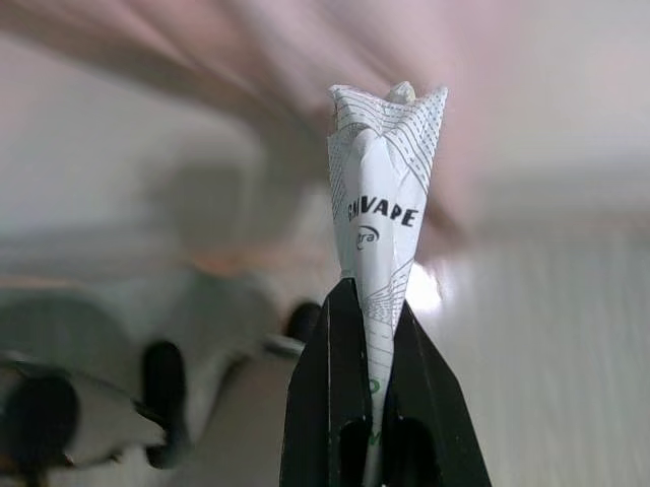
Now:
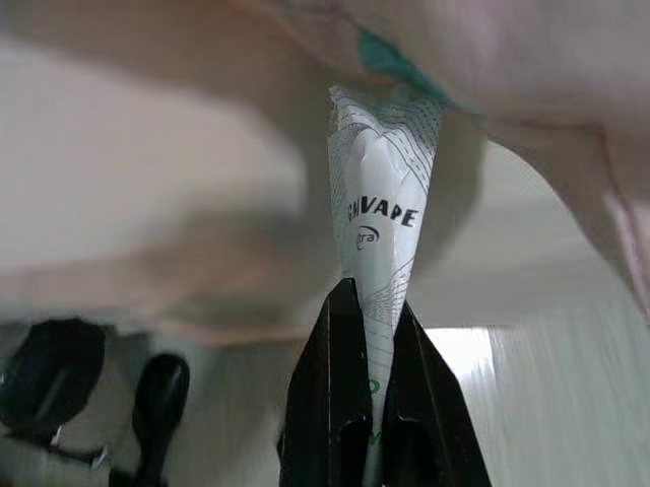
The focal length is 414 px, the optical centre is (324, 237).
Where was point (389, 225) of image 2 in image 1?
moved
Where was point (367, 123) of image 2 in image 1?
moved
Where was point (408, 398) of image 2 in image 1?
on the gripper
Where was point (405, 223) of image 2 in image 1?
on the gripper
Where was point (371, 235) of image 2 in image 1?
moved
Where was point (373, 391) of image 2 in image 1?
on the gripper
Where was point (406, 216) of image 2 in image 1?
on the gripper
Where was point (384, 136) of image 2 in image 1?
moved
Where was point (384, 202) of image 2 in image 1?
moved
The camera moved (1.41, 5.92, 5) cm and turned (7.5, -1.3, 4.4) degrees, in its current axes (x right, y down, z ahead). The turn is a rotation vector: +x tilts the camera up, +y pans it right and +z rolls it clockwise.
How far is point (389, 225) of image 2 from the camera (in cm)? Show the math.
Match in image 1: it moved, so can't triangulate
Depth ≈ 8.2 cm
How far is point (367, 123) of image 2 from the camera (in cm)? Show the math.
Match in image 1: it moved, so can't triangulate
Depth ≈ 9.9 cm
